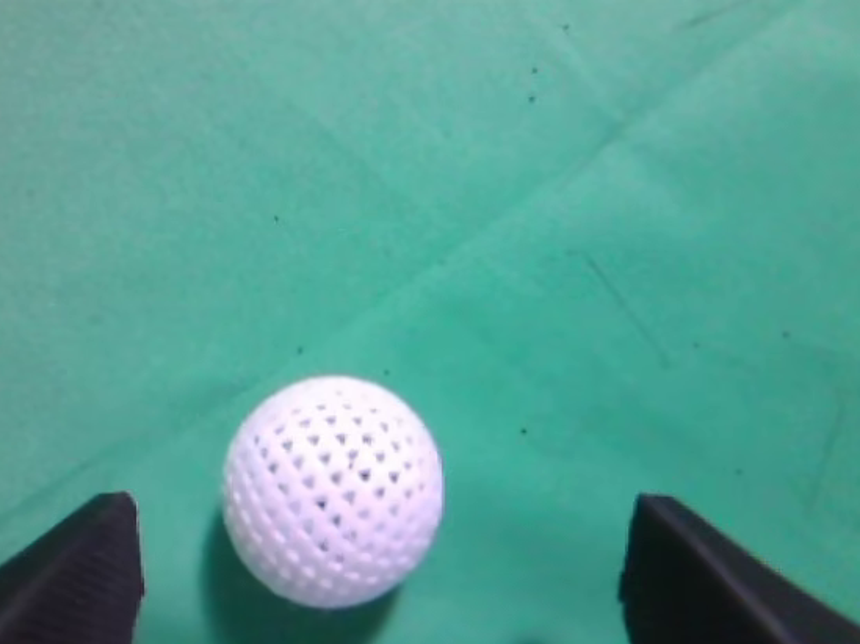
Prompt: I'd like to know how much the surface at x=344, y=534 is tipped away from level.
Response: Roughly 15 deg

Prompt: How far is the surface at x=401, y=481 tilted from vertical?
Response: Roughly 58 deg

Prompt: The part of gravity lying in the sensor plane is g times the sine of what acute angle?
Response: Roughly 9 deg

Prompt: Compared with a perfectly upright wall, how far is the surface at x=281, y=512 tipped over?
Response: Roughly 69 deg

